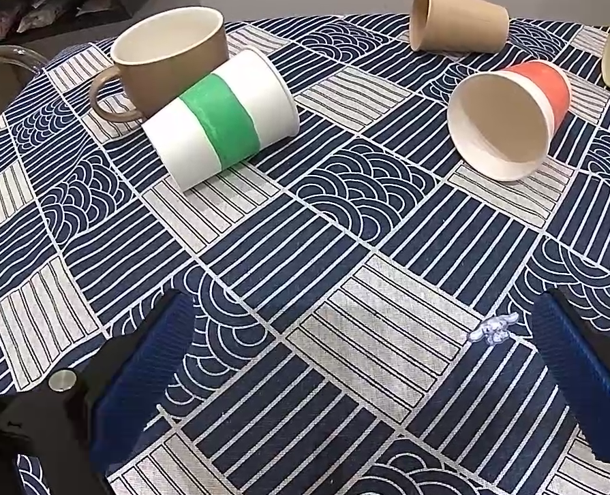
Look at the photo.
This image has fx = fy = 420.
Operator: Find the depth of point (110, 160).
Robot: The camera is 311 mm from point (110, 160).
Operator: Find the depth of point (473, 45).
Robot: The camera is 341 mm from point (473, 45).
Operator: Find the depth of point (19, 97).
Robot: The camera is 392 mm from point (19, 97).
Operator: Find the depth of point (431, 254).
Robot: The camera is 235 mm from point (431, 254).
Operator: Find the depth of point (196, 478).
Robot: The camera is 176 mm from point (196, 478).
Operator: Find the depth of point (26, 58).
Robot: The camera is 616 mm from point (26, 58).
